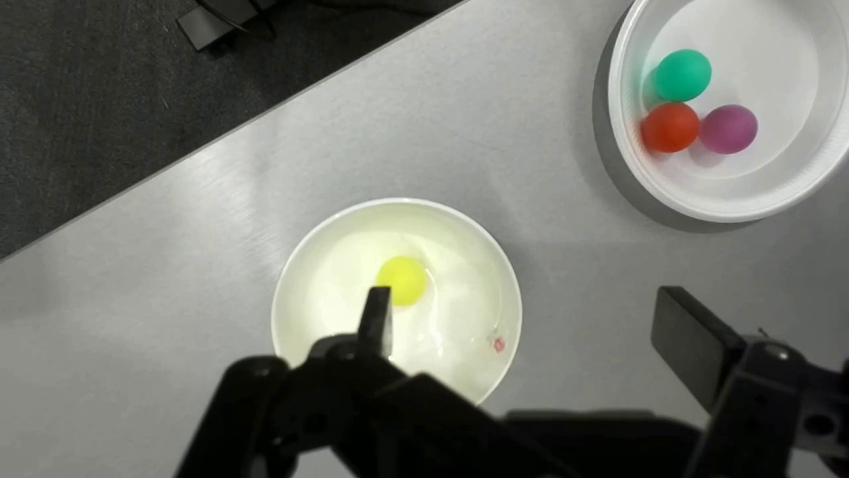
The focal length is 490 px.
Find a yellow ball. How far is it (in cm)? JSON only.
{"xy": [402, 274], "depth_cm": 37.8}
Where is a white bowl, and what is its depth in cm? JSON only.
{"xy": [455, 330], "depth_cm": 40.1}
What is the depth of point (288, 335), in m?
0.35
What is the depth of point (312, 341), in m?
0.38
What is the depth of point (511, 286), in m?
0.35
